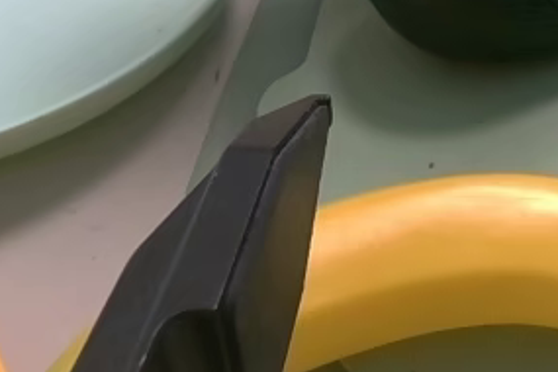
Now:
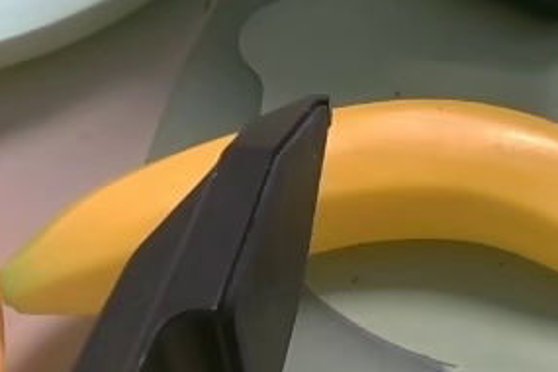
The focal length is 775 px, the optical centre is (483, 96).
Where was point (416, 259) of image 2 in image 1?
[473, 346]
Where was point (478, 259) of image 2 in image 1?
[540, 342]
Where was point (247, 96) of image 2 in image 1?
hidden
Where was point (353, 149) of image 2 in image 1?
[408, 234]
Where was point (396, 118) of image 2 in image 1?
[450, 197]
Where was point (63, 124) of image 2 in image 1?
[71, 215]
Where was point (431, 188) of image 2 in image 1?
[495, 272]
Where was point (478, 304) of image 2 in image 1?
out of view
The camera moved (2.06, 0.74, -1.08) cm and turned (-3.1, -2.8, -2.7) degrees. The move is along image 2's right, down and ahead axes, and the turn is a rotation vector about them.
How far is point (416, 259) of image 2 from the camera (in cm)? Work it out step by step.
Match in image 1: (473, 346)
Lens distortion: small
Corrected for the turn = (473, 346) rotated by (3.1, 2.8, 2.7) degrees = (500, 301)
Disparity in x = 500 - 416 = 84 px
Pixels from centre = 500 - 483 = 17 px
Depth = (focal length * move right - pixels from centre * move ahead) / disparity = (775 * 2.06 - 17 * (-1.08)) / 84 = (1596.5 - (-18.36)) / 84 = 1614.86 / 84 = 19.2 cm
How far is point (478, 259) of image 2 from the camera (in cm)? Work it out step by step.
Match in image 1: (540, 342)
Lens distortion: small
Corrected for the turn = (540, 342) rotated by (3.1, 2.8, 2.7) degrees = (566, 301)
Disparity in x = 566 - 478 = 88 px
Pixels from centre = 566 - 483 = 83 px
Depth = (focal length * move right - pixels from centre * move ahead) / disparity = (775 * 2.06 - 83 * (-1.08)) / 88 = (1596.5 - (-89.64)) / 88 = 1686.14 / 88 = 19.2 cm
